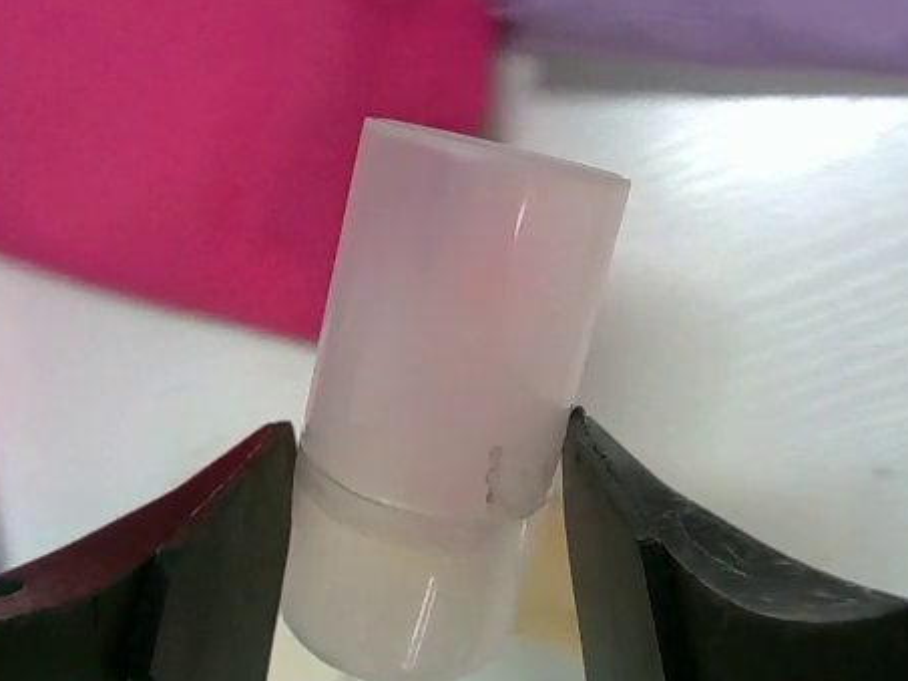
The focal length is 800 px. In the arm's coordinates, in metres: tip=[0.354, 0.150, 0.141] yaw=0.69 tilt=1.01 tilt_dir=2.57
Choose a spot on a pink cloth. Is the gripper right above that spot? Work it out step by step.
Pink cloth: at (135, 51)
Spot straight below the gripper: (430, 440)
Gap right in the picture ≈ -0.159 m
Gap up in the picture ≈ 0.135 m
Picture right, in the arm's axes = (cos(yaw), sin(yaw)) = (cos(0.69), sin(0.69)) = (0.771, 0.637)
Picture up, in the arm's axes = (-sin(yaw), cos(yaw)) = (-0.637, 0.771)
Move = gap right * picture right + gap up * picture up = -0.159 * (0.771, 0.637) + 0.135 * (-0.637, 0.771) = (-0.209, 0.003) m
Goal = tip + move = (0.354, 0.150) + (-0.209, 0.003) = (0.145, 0.153) m
Distance to move = sqrt((-0.209)^2 + 0.003^2) = 0.209 m
Lined up (within 0.02 m)? 0.209 >= 0.02, so no
